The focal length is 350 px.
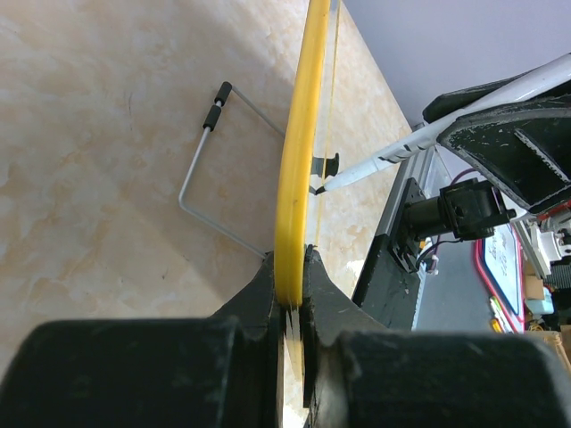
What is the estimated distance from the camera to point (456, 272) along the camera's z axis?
0.714m

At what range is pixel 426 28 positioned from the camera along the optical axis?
655 millimetres

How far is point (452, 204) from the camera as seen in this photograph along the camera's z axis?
19.62 inches

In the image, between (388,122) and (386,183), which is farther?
(388,122)

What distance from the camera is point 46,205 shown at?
0.207m

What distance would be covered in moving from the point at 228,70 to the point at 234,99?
0.106 ft

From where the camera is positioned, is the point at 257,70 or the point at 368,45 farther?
the point at 368,45

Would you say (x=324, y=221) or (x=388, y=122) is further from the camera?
(x=388, y=122)

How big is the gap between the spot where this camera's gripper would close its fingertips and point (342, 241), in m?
0.298

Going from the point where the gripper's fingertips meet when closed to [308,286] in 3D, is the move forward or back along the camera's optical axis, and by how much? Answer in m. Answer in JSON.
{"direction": "back", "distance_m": 0.046}

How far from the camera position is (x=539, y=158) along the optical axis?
0.174 metres

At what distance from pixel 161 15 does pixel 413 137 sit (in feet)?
0.870

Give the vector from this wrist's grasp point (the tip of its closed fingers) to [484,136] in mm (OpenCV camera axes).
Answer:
(90, -55, 12)

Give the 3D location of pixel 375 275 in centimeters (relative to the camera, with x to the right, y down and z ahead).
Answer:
(11.4, 8.1, 46.9)

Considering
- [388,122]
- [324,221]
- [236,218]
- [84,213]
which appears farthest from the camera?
[388,122]

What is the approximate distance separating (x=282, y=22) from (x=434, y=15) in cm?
35.1

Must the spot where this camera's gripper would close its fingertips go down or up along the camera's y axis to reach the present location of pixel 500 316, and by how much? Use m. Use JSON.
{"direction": "down", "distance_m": 0.225}

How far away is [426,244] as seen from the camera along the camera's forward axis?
1.994 feet

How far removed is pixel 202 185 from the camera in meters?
0.295

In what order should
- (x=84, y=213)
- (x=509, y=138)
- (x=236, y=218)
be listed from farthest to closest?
(x=236, y=218), (x=84, y=213), (x=509, y=138)

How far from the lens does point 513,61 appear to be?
0.633m

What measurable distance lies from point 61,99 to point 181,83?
10.4 cm

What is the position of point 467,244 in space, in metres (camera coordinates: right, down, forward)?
(0.420, 0.072, 0.821)

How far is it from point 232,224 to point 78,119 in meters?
0.140

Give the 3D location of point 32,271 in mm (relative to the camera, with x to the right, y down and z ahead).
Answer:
(-145, 32, 194)

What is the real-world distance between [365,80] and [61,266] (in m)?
0.569

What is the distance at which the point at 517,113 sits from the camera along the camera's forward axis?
0.152 meters
